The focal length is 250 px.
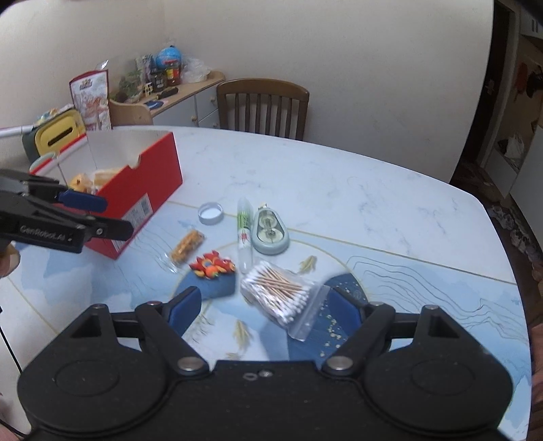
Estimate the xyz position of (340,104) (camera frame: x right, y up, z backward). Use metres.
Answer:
(0.357, 0.609, -1.061)

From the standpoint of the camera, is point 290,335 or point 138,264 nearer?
point 290,335

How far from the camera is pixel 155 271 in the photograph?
318 mm

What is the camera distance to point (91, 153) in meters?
0.487

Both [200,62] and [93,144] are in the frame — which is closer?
[93,144]

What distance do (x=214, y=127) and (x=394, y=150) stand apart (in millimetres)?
917

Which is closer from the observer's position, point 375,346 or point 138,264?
point 375,346

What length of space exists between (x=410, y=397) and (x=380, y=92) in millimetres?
1244

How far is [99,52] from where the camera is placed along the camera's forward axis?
2.172ft

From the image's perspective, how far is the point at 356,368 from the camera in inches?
2.15

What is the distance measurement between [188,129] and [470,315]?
2.509 ft

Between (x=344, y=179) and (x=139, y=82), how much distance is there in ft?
3.058

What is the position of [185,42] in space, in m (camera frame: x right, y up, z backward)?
(-0.423, 0.993, -1.002)

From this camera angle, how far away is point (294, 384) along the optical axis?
0.050 metres

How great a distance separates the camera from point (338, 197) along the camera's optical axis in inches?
17.16

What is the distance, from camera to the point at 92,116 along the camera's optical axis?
2.017 ft

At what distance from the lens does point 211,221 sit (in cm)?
37.8
